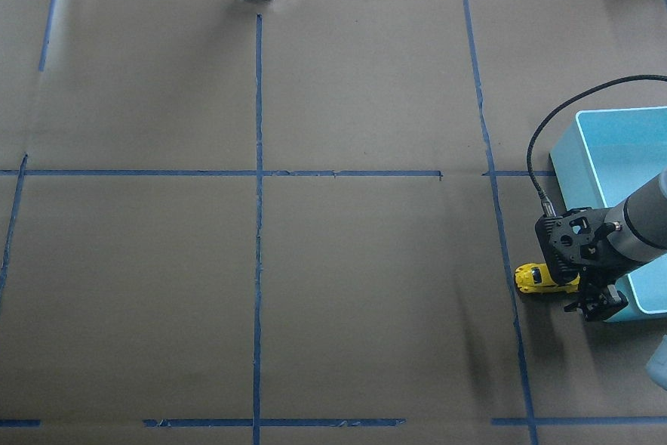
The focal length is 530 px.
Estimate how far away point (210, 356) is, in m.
0.789
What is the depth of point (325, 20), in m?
1.018
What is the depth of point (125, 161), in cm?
90.0
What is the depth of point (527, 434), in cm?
75.6
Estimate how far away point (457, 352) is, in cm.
79.3
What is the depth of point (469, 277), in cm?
83.3
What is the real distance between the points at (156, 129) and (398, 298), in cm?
50.2
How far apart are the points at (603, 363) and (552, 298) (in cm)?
11.5
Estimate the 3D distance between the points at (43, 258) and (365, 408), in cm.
54.8
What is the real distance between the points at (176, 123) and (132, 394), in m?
0.459
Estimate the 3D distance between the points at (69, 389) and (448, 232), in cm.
63.4
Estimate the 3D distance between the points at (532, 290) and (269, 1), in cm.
70.6
